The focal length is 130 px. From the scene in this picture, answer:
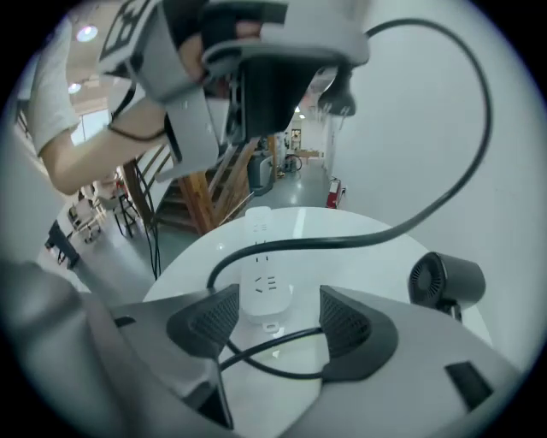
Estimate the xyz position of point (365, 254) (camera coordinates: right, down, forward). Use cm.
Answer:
(15.9, 5.8, 19.6)

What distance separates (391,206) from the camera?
472mm

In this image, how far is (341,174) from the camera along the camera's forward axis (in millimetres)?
1664

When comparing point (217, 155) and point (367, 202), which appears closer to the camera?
point (217, 155)

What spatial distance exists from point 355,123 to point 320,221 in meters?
1.525

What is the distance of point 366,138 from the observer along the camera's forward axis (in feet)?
2.691

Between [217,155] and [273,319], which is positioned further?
[273,319]

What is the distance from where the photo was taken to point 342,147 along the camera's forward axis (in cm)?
173.1

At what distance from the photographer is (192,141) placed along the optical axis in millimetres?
67

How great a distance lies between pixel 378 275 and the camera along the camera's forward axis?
159mm

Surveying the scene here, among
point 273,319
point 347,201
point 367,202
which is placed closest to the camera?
point 273,319

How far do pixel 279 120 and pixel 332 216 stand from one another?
0.246 meters

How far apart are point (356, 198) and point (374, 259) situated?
3.337ft

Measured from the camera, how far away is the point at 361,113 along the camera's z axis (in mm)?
892

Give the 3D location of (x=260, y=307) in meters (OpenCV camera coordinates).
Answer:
(-0.014, 0.086, 0.115)

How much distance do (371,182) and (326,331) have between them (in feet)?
3.117

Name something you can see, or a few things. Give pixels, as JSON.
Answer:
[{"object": "white power strip", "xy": [261, 278]}, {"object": "black hair dryer", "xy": [445, 283]}]

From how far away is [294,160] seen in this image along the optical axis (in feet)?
12.321
